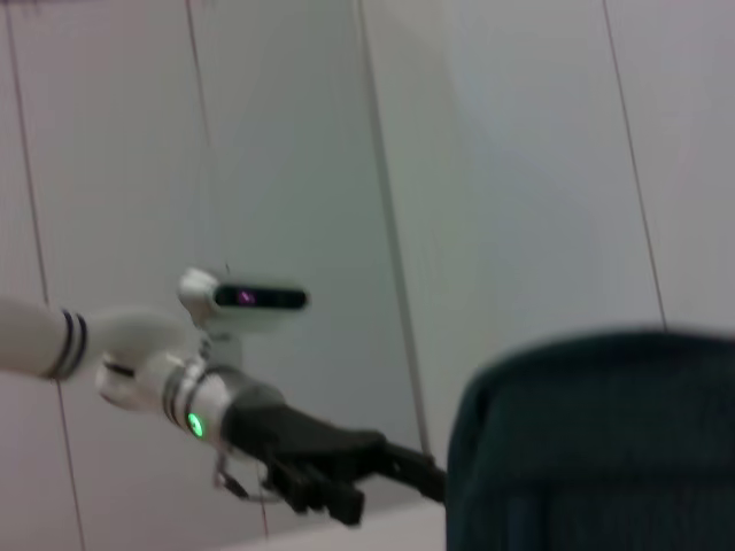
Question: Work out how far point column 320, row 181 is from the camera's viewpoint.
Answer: Approx. 154 centimeters.

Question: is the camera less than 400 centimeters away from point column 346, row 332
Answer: Yes.

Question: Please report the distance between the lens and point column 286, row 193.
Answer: Approx. 153 centimeters.

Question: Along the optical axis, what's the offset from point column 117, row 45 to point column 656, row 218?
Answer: Approx. -78 centimeters.

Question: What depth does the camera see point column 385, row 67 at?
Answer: Approx. 144 centimeters.

